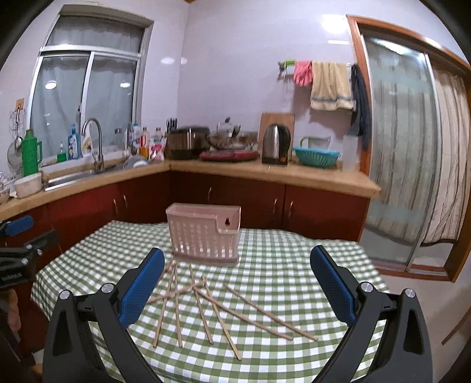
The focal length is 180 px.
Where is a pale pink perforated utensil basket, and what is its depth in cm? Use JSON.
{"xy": [203, 232], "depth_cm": 42.9}
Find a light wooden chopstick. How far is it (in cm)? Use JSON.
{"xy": [268, 314], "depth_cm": 30.1}
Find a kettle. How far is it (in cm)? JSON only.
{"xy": [277, 137], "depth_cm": 91.5}
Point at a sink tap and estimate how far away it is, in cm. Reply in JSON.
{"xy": [99, 165], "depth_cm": 98.1}
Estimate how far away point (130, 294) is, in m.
0.068
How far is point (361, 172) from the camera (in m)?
0.928
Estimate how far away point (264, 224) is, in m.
0.849
